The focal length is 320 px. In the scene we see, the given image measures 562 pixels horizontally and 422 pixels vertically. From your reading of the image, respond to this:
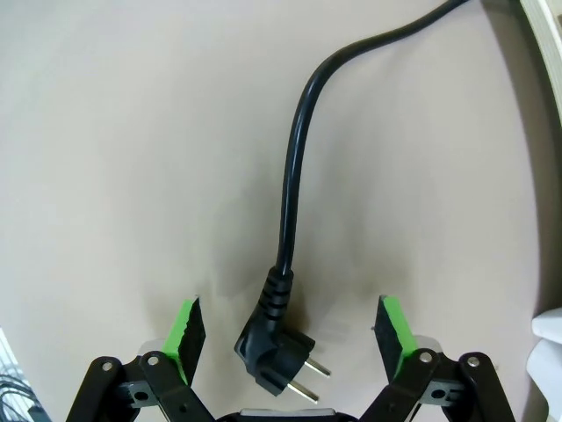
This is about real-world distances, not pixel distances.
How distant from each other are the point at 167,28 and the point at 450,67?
0.537 feet

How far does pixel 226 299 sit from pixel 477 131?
17.4cm

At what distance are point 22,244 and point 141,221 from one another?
9.7 centimetres

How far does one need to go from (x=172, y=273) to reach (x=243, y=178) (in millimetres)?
65

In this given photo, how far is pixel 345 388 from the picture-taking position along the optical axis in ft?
0.581

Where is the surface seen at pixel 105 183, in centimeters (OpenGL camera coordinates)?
(-9.8, 1.9, -15.7)

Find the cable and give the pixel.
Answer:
(295, 168)

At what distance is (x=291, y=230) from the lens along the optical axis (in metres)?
0.140

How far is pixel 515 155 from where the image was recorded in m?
0.160

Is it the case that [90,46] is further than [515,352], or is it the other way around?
[515,352]

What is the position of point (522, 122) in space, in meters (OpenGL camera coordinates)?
(0.156, 0.062, -0.158)

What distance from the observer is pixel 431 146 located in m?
0.159

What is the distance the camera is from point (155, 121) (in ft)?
0.505

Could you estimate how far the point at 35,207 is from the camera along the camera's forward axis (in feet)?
0.515

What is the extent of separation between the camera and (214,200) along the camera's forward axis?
16.0cm

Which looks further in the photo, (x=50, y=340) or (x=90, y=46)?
(x=50, y=340)

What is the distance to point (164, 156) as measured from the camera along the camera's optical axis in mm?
157
